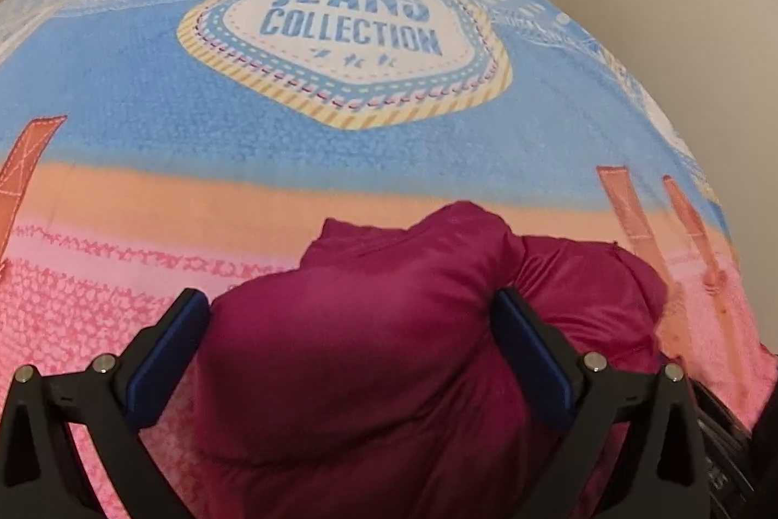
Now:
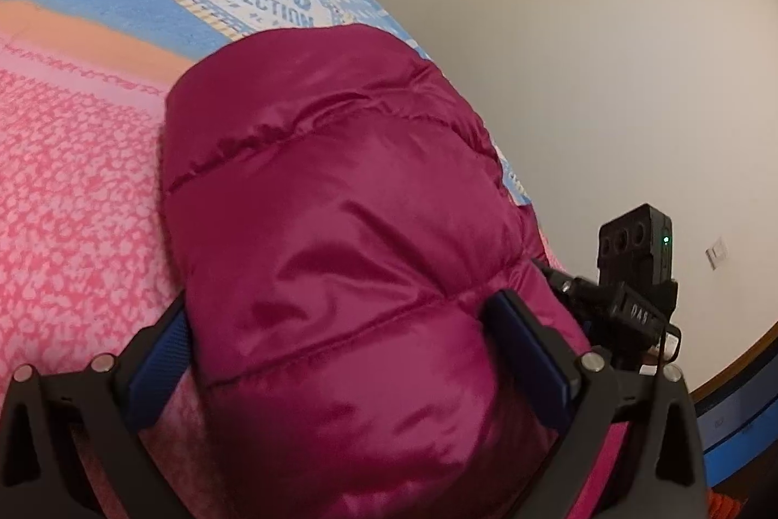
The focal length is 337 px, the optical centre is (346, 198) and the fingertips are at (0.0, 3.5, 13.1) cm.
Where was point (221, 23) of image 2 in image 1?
[301, 93]
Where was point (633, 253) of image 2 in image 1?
out of view
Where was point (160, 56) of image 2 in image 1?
[209, 198]
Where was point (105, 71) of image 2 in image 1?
[144, 247]
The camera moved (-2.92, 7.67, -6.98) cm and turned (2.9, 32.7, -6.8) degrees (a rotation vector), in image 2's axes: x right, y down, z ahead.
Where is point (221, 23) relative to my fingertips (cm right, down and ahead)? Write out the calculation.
In image 1: (301, 93)
Lens distortion: too large to triangulate
Depth by eye ~ 23.7 cm
Right of the camera ~ -10.3 cm
Down from the camera ~ -14.4 cm
Offset = (right, down, depth) - fingertips = (-10.3, -14.4, 23.7) - (0.0, 3.5, 13.1) = (-10.3, -17.9, 10.6) cm
If I closed now, would that point be between the fingertips? no
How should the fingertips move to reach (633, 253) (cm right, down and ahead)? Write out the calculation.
In image 1: out of view, so can't triangulate
Depth by eye ~ 17.3 cm
Right of the camera ~ 20.5 cm
Down from the camera ~ 3.9 cm
Offset = (right, down, depth) - fingertips = (20.5, 3.9, 17.3) - (0.0, 3.5, 13.1) = (20.5, 0.4, 4.2) cm
If I closed now, would that point be between the fingertips? no
